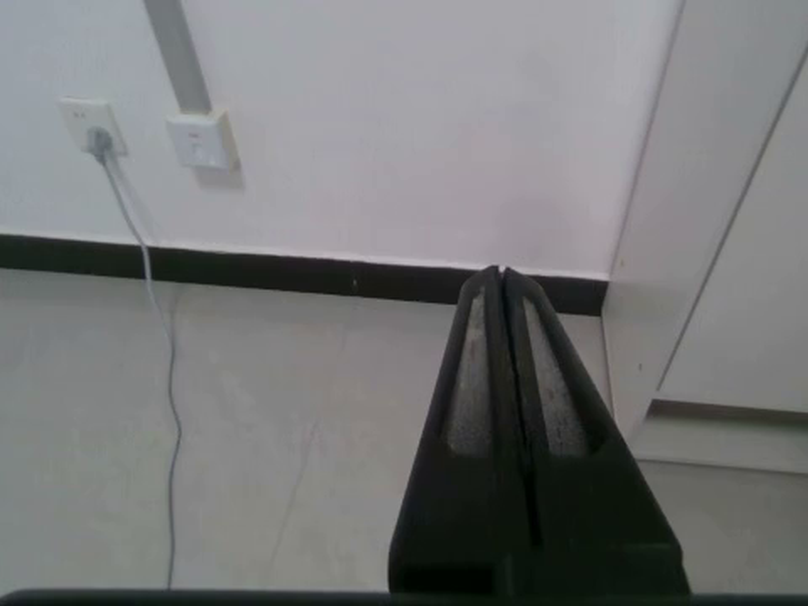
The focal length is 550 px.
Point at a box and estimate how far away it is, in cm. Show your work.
Position in the image: (202, 138)
Endpoints: (175, 150), (232, 136)
Span in pixels = √((232 − 175)² + (150 − 136)²) = 59 px
Actual span ≈ 7.1 cm
Distance from the camera = focal length × actual span ÷ span in pixels = 550 × 7.1 ÷ 59 = 66.2 cm
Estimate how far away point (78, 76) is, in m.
0.619
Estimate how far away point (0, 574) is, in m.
0.546
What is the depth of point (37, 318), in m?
0.753
